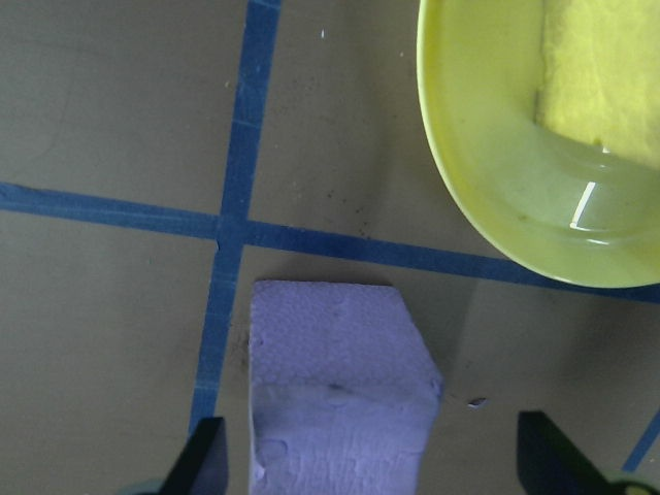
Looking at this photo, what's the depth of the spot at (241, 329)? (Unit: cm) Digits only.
19.9

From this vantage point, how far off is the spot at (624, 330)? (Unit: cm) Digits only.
22.9

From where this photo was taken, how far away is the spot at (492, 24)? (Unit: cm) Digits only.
16.1

